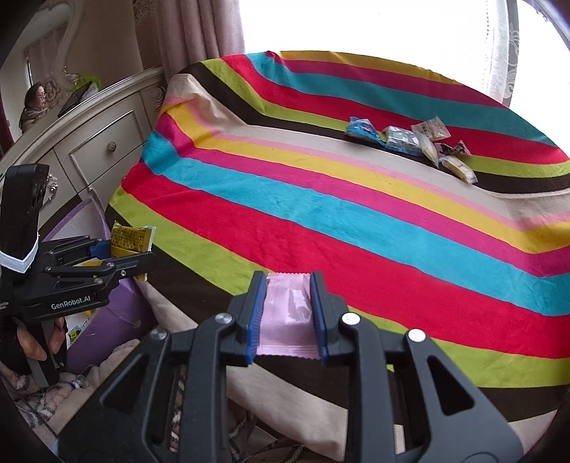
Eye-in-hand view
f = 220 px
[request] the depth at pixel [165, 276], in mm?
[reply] 218 mm.
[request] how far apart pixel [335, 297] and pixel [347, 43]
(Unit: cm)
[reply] 61 cm.
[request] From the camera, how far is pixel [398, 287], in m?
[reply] 0.19 m.
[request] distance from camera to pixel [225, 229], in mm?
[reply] 259 mm.
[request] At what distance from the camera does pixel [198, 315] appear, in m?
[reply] 0.19 m.
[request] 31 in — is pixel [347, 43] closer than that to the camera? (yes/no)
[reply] Yes.
